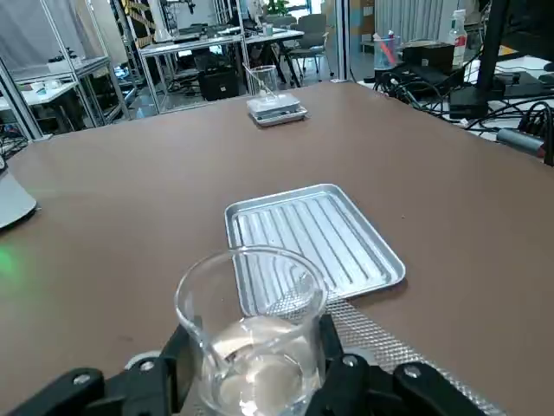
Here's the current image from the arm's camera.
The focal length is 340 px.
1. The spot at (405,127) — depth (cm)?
Close to 80.3 cm.
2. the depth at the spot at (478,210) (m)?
I'd estimate 0.489 m.
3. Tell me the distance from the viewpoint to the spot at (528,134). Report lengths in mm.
About 635 mm.
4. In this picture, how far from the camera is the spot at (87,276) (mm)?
475 mm, roughly.
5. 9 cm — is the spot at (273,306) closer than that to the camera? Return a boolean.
False
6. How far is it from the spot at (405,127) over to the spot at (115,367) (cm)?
approx 75.1 cm
